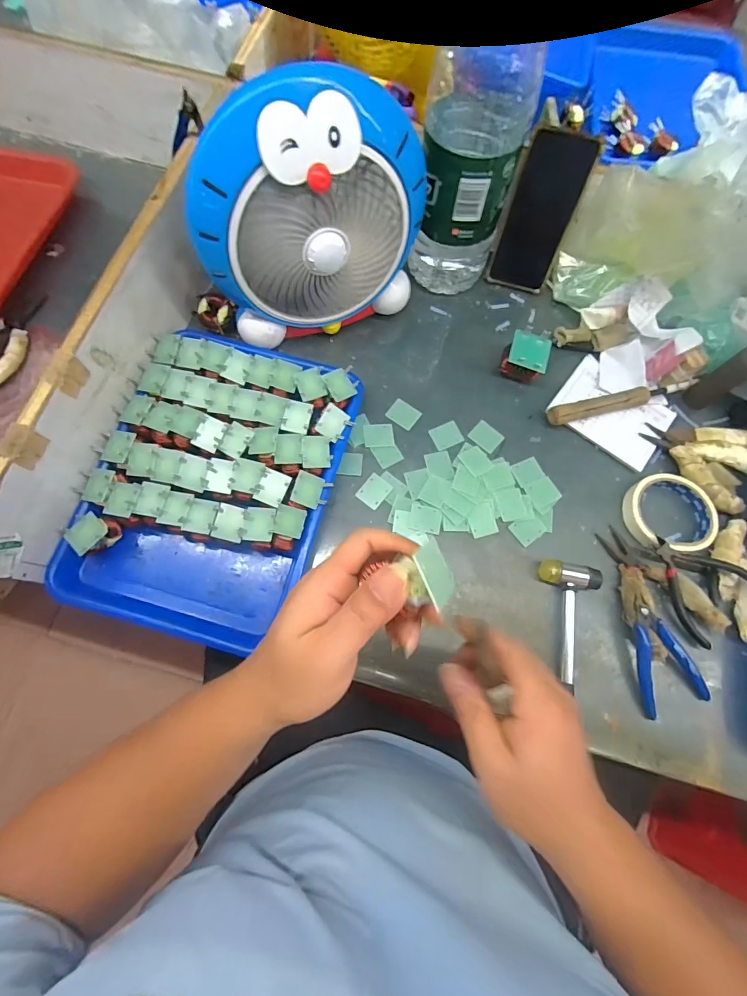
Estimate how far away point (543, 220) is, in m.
0.523
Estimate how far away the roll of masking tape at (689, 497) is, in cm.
48.9
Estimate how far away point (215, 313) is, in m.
0.535
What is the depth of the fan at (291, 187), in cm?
45.3
